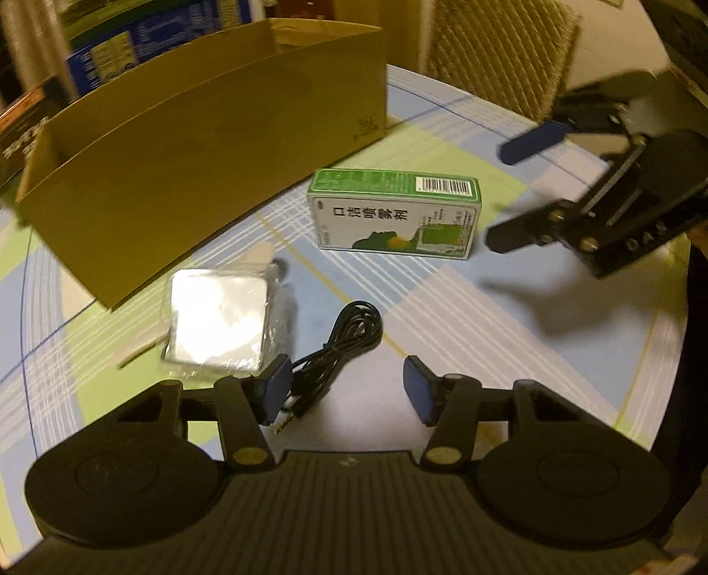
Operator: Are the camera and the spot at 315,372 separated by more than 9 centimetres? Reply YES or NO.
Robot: YES
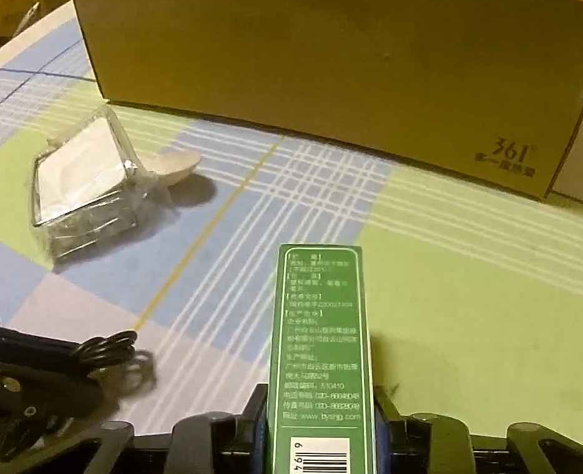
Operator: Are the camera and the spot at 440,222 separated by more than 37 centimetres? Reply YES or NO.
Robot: NO
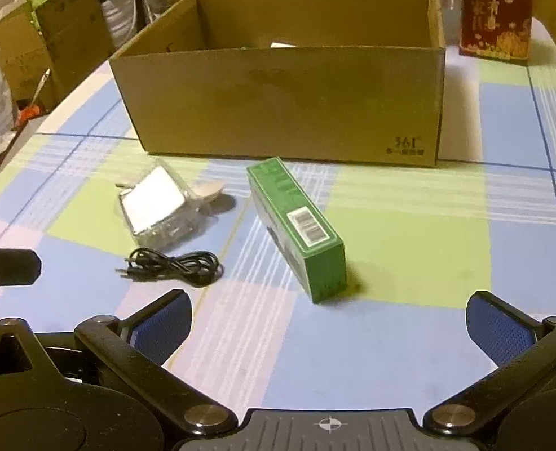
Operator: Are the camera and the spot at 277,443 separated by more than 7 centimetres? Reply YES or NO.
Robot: NO
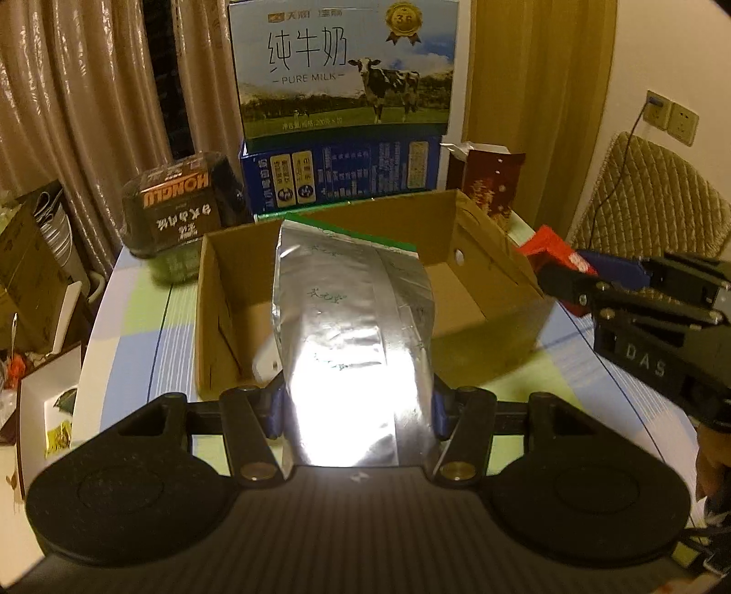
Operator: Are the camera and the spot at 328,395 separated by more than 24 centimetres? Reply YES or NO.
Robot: NO
